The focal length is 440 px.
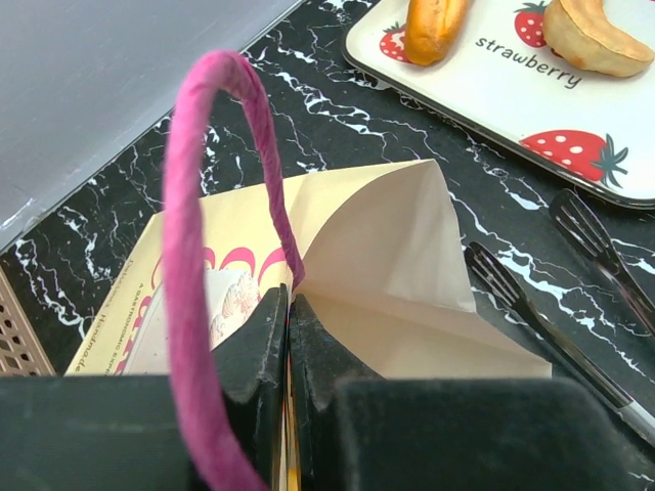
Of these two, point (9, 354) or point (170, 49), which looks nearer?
point (9, 354)

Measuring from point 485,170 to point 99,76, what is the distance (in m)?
0.404

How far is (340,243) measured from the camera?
152mm

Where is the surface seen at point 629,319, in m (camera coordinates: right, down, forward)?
(0.223, 0.055, 0.341)

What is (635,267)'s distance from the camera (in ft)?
1.167

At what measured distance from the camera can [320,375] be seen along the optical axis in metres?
0.079

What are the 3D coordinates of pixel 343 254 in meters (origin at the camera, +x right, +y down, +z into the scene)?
(0.005, 0.003, 0.155)

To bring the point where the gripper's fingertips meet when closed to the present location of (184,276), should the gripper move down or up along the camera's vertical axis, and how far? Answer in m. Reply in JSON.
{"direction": "up", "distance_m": 0.017}

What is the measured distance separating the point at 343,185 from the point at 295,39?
435 mm

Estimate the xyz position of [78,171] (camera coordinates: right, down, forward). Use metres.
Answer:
(-0.290, -0.087, 0.493)

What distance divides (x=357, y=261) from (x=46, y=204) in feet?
1.533

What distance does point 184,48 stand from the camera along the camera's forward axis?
501 mm

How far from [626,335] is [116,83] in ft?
1.734

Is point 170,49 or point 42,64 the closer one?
point 42,64

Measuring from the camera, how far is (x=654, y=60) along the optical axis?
0.426 meters

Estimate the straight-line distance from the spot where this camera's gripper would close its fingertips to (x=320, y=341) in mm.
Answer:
51

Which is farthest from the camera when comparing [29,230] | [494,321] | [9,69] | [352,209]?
[29,230]

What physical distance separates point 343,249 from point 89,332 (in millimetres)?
325

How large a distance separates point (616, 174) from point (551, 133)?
0.209ft

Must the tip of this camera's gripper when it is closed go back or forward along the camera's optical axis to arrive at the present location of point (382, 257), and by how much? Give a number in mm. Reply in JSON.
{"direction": "forward", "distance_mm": 19}

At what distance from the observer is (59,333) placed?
41.0cm

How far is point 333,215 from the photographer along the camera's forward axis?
147 millimetres

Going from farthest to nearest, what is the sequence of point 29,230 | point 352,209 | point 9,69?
point 29,230 → point 9,69 → point 352,209

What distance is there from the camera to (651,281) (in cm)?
35.0

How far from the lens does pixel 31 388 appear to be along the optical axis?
0.110 feet

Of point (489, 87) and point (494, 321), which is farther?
point (489, 87)

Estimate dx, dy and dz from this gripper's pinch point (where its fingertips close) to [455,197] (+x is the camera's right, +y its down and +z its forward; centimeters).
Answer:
(12.8, -6.3, 25.7)
